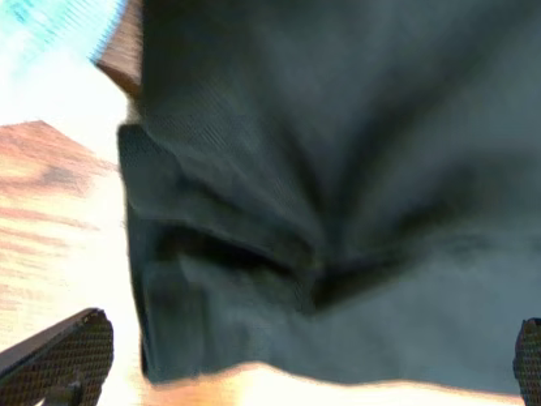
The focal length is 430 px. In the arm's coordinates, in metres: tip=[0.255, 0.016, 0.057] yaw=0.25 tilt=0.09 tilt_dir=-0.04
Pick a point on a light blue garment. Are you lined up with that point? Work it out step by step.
Light blue garment: at (7, 8)
Spot straight below the gripper: (298, 186)
Gap right in the image ≈ -0.079 m
Gap up in the image ≈ 0.062 m
Image right, in the arm's axes = (cos(yaw), sin(yaw)) = (cos(0.25), sin(0.25)) = (0.969, 0.247)
Image up, in the arm's axes = (-sin(yaw), cos(yaw)) = (-0.247, 0.969)
Move = gap right * image right + gap up * image up = -0.079 * (0.969, 0.247) + 0.062 * (-0.247, 0.969) = (-0.092, 0.041) m
New position = tip + move = (0.255, 0.016) + (-0.092, 0.041) = (0.163, 0.057) m
Distance to move = sqrt((-0.092)^2 + 0.041^2) = 0.101 m
Lined up (within 0.02 m)? 0.101 >= 0.02, so no
